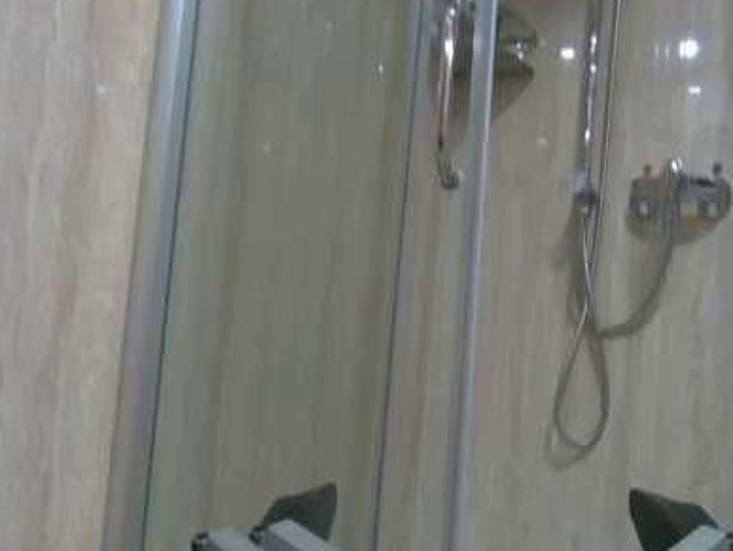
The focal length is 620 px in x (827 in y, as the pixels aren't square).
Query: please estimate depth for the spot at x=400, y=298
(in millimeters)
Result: 654 mm
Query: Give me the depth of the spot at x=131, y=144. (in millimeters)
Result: 814 mm
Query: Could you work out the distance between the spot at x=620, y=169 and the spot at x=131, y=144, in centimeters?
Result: 96.0 cm
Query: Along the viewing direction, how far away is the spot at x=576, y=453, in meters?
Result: 1.248 m
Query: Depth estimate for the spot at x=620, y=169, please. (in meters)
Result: 1.279 m
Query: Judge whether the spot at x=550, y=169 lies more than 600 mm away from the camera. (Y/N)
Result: Y
